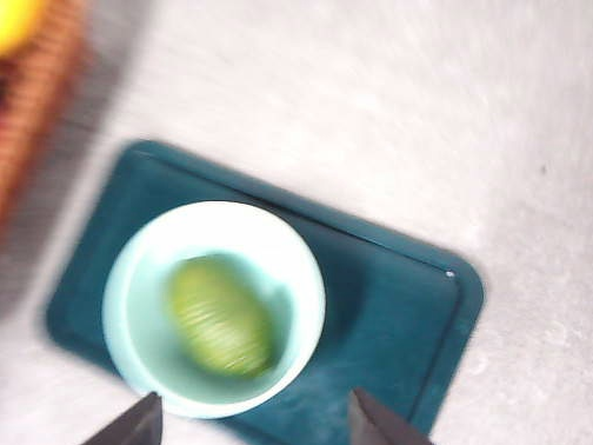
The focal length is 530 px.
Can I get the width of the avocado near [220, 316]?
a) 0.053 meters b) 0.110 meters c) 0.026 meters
a

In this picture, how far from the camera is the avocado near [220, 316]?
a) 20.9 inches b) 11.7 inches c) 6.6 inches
b

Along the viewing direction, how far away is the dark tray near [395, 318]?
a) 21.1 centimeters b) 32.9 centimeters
b

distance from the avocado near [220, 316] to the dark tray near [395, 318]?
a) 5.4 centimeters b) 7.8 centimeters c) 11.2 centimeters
c

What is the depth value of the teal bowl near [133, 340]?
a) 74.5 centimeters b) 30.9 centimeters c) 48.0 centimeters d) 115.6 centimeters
b

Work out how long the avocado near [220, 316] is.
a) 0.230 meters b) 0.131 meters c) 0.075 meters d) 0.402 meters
c

